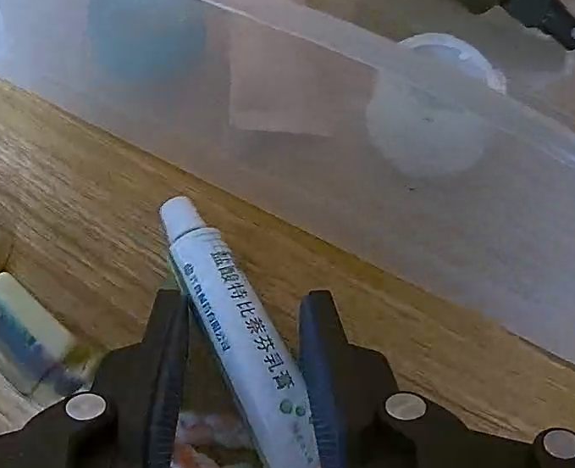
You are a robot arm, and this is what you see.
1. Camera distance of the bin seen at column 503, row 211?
0.096 m
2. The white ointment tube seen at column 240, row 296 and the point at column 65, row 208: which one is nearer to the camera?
the white ointment tube seen at column 240, row 296
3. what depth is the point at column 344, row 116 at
0.095 m
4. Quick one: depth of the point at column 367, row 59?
0.079 m
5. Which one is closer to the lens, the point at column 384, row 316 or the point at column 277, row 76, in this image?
the point at column 277, row 76
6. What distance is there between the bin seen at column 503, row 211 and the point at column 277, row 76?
0.050 m
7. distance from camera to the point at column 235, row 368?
0.112 m
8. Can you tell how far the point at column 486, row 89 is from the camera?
0.076 m
